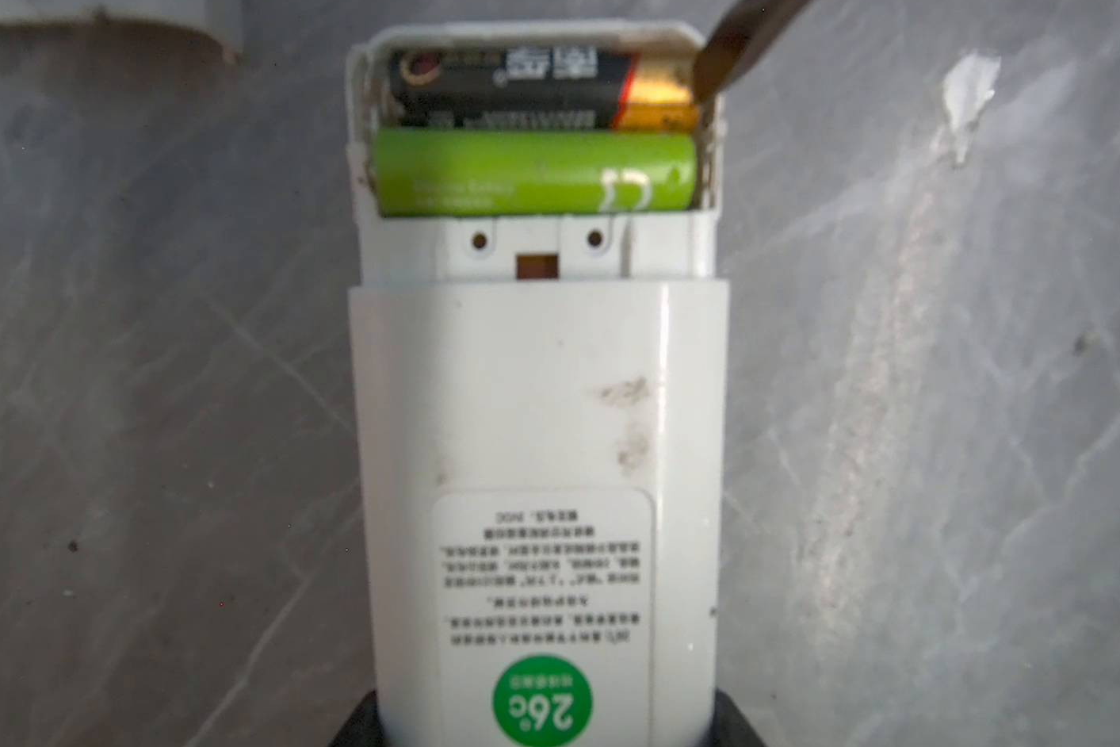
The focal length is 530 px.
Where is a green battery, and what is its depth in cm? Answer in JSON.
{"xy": [437, 171], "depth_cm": 7.0}
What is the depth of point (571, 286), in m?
0.070
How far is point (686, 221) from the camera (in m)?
0.072
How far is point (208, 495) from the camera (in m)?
0.102
